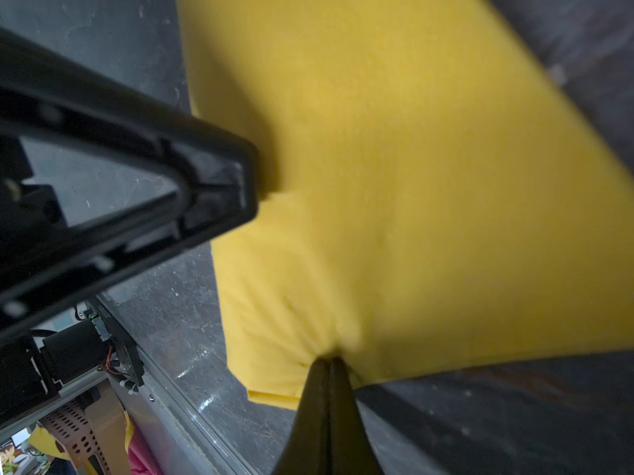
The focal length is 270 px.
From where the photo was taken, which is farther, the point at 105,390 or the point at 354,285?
the point at 105,390

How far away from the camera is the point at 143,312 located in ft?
0.857

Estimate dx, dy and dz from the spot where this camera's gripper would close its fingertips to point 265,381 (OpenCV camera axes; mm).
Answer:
(-25, 11, 21)

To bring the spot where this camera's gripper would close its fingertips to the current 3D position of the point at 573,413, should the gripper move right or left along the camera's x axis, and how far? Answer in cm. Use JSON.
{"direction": "right", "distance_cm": 4.9}

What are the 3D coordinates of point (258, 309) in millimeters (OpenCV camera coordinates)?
(-22, 25, 103)

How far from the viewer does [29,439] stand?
61.1 cm

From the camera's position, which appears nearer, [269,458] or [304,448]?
[304,448]

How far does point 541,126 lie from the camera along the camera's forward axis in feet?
0.135

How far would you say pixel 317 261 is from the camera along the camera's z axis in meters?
0.079

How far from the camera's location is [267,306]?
99 millimetres

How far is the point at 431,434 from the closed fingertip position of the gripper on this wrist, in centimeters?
3.6

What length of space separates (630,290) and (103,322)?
0.492 metres

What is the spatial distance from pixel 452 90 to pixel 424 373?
0.066m

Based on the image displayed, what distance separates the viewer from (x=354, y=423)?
2.63 inches

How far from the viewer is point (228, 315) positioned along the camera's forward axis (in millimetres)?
121

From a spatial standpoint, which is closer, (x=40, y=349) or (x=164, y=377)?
(x=164, y=377)

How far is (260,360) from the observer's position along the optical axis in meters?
0.114

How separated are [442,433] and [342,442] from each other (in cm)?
3.4

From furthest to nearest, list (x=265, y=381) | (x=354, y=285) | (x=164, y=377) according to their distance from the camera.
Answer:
(x=164, y=377) → (x=265, y=381) → (x=354, y=285)

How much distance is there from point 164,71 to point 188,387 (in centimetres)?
23.1

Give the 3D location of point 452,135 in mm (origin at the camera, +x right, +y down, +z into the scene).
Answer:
(25, -18, 47)

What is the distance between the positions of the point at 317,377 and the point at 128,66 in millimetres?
153

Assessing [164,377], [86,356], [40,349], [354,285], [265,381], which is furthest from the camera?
[86,356]

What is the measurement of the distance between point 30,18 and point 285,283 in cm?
28.8

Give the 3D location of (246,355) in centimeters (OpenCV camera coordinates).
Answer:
(-3.1, 4.8, 12.0)

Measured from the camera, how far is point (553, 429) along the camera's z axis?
5.6 centimetres

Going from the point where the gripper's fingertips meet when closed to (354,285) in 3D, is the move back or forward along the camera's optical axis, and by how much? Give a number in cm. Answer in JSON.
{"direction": "back", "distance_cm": 2.1}
